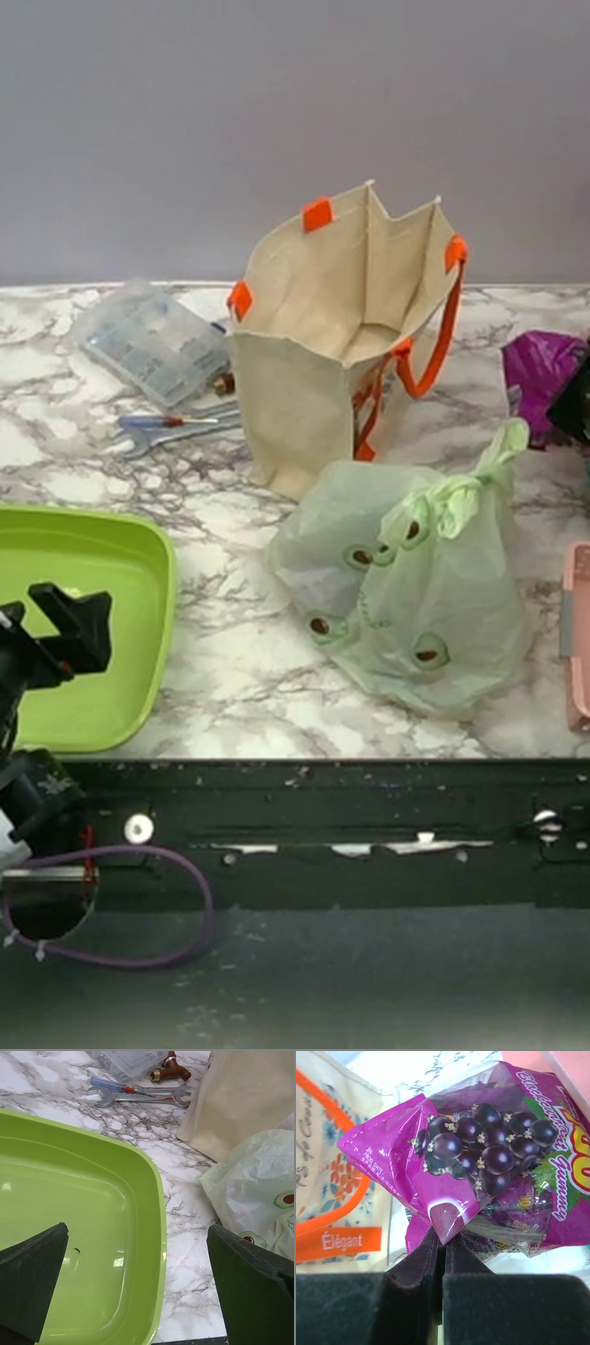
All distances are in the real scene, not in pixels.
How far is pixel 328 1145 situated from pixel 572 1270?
33.6 centimetres

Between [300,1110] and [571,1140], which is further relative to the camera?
[300,1110]

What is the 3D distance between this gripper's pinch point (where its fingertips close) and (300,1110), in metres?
0.202

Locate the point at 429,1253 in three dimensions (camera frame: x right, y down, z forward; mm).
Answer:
(-5, 22, 98)

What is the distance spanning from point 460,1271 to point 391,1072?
434 millimetres

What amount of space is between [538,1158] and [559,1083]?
61 mm

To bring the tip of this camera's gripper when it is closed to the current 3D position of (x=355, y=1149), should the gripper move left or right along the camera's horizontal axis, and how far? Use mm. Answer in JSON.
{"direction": "left", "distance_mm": 48}

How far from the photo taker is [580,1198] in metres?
0.121

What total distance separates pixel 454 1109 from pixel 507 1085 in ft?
0.119

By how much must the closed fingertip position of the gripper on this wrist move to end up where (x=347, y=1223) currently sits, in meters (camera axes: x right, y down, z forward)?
(-0.141, 0.018, 0.210)

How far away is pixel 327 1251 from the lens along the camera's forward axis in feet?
0.982

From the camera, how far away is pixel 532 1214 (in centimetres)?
11.9

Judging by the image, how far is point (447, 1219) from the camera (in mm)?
109

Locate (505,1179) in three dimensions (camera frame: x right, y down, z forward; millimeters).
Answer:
(30, -9, 113)

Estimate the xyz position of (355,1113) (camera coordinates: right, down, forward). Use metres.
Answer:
(-0.135, -0.131, 0.376)

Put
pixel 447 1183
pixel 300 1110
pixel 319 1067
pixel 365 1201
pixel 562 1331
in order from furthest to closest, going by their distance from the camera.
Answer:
pixel 365 1201, pixel 319 1067, pixel 300 1110, pixel 447 1183, pixel 562 1331

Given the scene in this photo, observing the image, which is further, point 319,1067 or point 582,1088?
point 319,1067

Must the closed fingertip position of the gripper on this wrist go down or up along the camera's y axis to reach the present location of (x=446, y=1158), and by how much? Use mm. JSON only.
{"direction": "up", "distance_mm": 39}

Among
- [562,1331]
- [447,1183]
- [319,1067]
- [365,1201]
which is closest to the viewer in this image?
[562,1331]

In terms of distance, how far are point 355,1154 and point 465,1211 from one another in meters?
0.066

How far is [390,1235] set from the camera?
397 millimetres

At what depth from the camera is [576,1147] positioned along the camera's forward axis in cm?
12.6

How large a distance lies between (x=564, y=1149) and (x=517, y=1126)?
2.9cm

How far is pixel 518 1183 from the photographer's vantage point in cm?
12.1

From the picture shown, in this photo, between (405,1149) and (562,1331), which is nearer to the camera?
(562,1331)

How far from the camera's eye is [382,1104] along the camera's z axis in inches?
16.38

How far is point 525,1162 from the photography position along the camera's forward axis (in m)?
0.118
